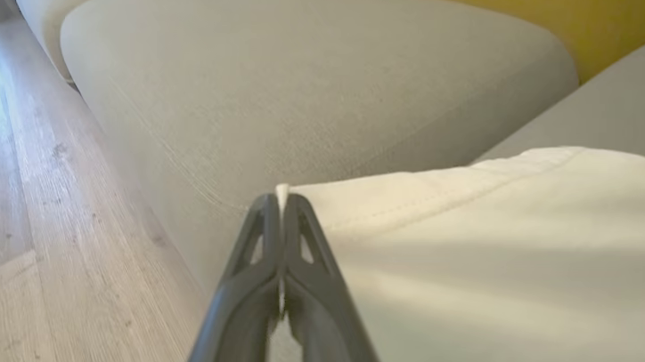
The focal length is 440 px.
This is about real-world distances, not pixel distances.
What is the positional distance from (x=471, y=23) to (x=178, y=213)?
0.49m

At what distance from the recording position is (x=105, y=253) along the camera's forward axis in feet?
2.91

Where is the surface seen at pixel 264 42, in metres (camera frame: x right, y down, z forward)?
(-0.091, -0.216, 0.666)

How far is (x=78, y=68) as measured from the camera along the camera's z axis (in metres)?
0.93

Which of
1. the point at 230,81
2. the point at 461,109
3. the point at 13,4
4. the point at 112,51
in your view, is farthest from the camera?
the point at 13,4

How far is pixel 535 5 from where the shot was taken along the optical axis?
0.67 m

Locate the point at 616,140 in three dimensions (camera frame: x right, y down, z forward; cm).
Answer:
(24.2, -3.4, 37.9)

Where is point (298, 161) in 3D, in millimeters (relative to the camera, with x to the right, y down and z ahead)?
(-26, -21, 453)

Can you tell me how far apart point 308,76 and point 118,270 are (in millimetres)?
581

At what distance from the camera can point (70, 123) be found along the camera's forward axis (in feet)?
4.45

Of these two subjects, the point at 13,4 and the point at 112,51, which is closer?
the point at 112,51

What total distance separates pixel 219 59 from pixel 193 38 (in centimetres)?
12.0

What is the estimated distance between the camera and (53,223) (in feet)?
3.21

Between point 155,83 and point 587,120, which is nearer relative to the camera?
point 587,120

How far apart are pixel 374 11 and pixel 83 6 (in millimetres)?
829

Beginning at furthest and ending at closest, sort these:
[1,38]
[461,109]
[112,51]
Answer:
[1,38] > [112,51] > [461,109]

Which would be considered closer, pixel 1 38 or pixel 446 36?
pixel 446 36

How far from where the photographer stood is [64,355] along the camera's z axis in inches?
27.84

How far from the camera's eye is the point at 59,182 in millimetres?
1105

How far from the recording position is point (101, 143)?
1.23 m

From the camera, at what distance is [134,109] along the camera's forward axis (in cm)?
63.5

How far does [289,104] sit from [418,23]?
0.27 m

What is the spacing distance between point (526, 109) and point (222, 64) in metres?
0.41
